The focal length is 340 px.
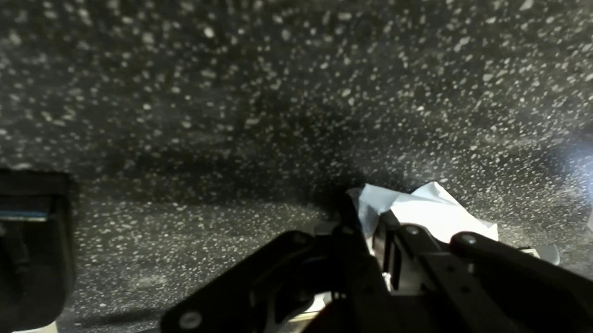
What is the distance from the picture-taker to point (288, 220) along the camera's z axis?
182 mm

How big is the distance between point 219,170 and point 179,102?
0.038 metres

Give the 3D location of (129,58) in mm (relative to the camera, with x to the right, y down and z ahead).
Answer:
(-44, -29, 88)

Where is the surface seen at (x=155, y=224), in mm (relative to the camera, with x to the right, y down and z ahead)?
(-67, 27, 160)

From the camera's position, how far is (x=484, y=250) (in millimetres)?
114

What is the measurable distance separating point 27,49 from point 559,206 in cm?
29.8

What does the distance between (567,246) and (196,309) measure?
37.6cm

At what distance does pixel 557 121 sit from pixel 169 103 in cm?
16.0

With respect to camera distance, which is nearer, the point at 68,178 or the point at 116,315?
the point at 68,178

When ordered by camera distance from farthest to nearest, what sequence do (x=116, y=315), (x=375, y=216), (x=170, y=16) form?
(x=116, y=315)
(x=375, y=216)
(x=170, y=16)

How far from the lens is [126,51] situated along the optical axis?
0.284 ft

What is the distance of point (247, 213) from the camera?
0.168 meters

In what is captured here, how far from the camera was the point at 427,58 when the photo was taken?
106 millimetres

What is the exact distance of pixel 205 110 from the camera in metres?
0.108

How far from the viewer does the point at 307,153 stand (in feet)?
0.447

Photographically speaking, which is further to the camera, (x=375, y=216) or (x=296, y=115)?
(x=375, y=216)

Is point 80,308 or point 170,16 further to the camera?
point 80,308

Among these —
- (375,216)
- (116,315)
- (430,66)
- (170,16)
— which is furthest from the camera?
(116,315)

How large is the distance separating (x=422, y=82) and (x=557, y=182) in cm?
14.8

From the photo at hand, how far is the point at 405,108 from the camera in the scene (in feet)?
0.407

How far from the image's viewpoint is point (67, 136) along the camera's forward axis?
0.106 m

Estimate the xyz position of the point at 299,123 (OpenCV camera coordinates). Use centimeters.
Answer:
(0.0, -1.6, 12.1)

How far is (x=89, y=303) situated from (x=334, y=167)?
0.659 feet
